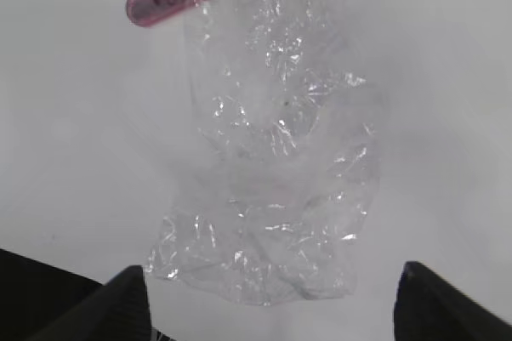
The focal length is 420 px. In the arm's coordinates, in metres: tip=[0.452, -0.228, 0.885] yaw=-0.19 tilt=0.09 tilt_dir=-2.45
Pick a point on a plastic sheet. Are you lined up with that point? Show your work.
Plastic sheet: pixel (259, 229)
Spot straight below the gripper: (278, 146)
Offset right in the image ≈ -0.009 m
Offset up in the image ≈ -0.047 m
Image right, in the arm's axes = (cos(yaw), sin(yaw)) = (cos(-0.19), sin(-0.19)) = (0.982, -0.189)
Image up, in the arm's axes = (-sin(yaw), cos(yaw)) = (0.189, 0.982)
Move = offset right × image right + offset up × image up = -0.009 × (0.982, -0.189) + (-0.047) × (0.189, 0.982) = (-0.018, -0.044) m
New position = tip + move = (0.452, -0.228) + (-0.018, -0.044) = (0.434, -0.272) m
Distance to move = √((-0.018)² + (-0.044)²) = 0.048 m
Lined up (within 0.02 m)? 0.048 ≥ 0.02, so no
